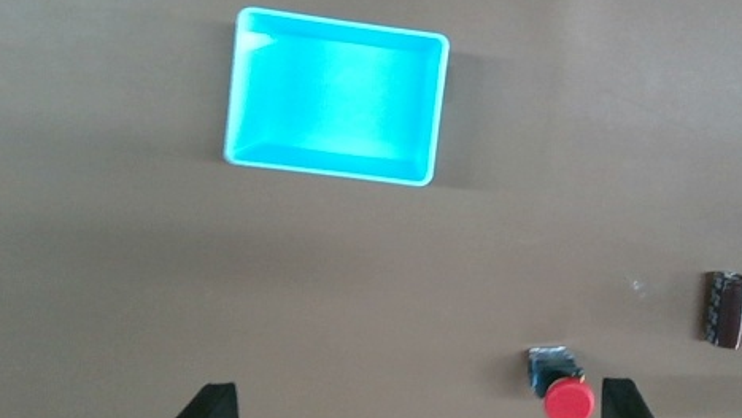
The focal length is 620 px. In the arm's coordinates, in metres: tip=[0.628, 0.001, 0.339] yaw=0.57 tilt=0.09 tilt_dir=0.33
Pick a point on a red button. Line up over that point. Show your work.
Red button: pixel (569, 402)
Where the gripper would land: (414, 192)
Offset right in the image ≈ 0.111 m
Offset up in the image ≈ -0.152 m
Image right, in the arm's axes = (cos(yaw), sin(yaw)) = (cos(0.57), sin(0.57)) = (0.842, 0.540)
Image up, in the arm's axes = (-sin(yaw), cos(yaw)) = (-0.540, 0.842)
Move = offset right · image right + offset up · image up = 0.111 · (0.842, 0.540) + (-0.152) · (-0.540, 0.842) = (0.176, -0.068) m
Target = tip + move = (0.628, 0.001) + (0.176, -0.068) = (0.804, -0.067) m
Distance to move = √(0.176² + (-0.068)²) = 0.189 m
Lined up to begin with (within 0.02 m)? 0.189 ≥ 0.02, so no
